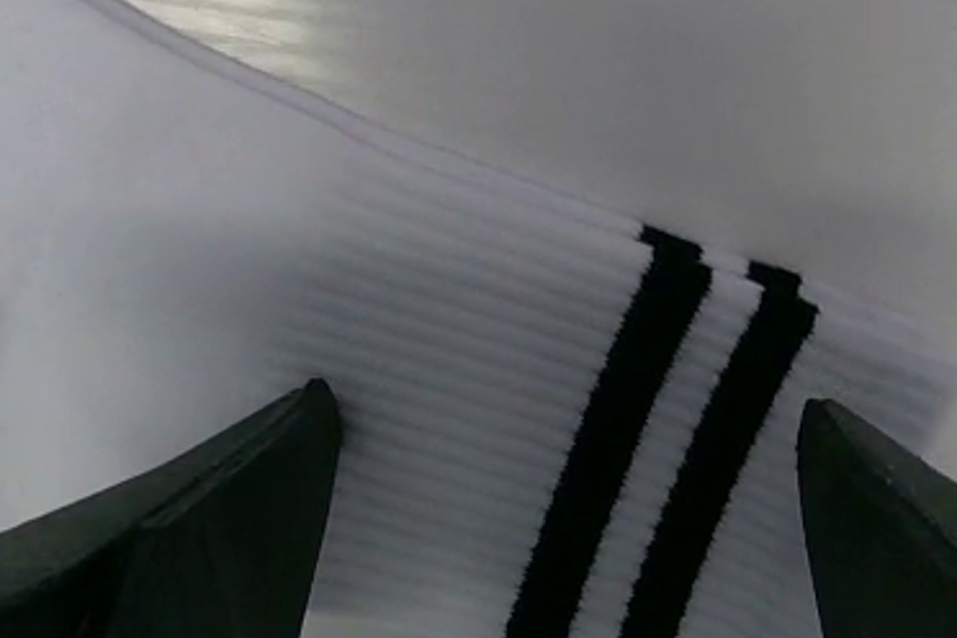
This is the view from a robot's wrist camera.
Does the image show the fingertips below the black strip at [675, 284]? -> Yes.
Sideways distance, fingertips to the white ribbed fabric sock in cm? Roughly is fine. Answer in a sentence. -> My estimate is 7 cm left.
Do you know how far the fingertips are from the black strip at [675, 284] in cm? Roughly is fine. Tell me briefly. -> 3 cm away.
